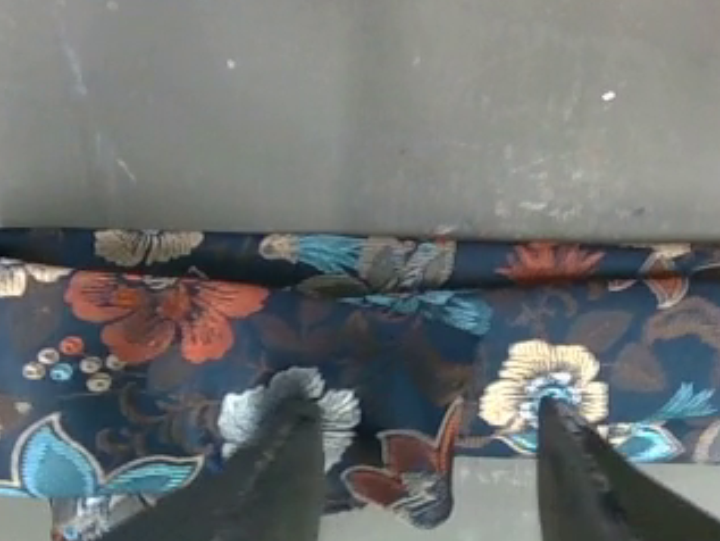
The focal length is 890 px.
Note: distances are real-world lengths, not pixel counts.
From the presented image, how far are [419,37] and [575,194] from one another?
0.147 ft

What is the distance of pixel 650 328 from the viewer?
171 mm

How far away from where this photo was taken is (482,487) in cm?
18.8

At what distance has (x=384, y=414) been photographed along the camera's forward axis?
146 millimetres

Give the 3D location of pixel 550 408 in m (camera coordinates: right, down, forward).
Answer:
(0.034, 0.024, 0.154)

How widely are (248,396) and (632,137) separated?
0.096 m

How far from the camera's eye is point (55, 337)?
13.8cm

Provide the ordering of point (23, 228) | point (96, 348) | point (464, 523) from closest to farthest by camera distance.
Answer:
point (96, 348)
point (23, 228)
point (464, 523)

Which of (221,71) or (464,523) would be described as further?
(464,523)

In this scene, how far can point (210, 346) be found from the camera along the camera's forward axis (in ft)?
0.464

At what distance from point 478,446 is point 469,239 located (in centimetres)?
4.1

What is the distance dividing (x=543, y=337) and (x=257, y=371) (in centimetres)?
5.8

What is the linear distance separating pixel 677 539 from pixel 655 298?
0.093 m

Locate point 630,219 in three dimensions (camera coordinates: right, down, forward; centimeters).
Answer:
(5.7, -1.1, 18.3)

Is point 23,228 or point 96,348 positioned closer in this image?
point 96,348

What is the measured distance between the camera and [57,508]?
0.154m

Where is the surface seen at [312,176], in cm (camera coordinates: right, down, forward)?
(-0.9, -1.8, 17.1)

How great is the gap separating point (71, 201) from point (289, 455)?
0.069 meters

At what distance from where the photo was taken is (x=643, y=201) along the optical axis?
18.3 centimetres

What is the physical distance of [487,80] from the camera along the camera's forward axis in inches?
6.82

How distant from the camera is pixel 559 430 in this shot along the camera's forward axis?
13.1cm

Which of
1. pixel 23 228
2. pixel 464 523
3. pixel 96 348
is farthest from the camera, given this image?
pixel 464 523

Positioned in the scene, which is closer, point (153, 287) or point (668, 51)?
point (153, 287)
